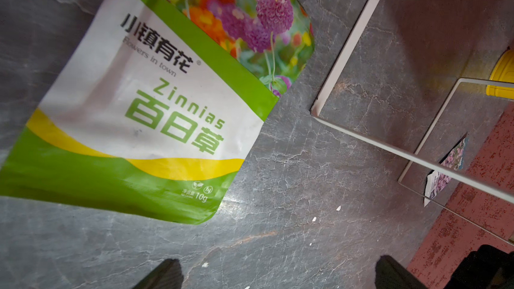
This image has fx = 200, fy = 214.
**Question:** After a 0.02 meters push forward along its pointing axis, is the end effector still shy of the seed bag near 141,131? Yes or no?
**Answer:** yes

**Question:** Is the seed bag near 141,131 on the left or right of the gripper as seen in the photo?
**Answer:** left

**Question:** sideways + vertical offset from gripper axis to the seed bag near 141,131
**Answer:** left 0.081 meters and up 0.043 meters

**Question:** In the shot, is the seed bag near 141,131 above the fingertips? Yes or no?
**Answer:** yes

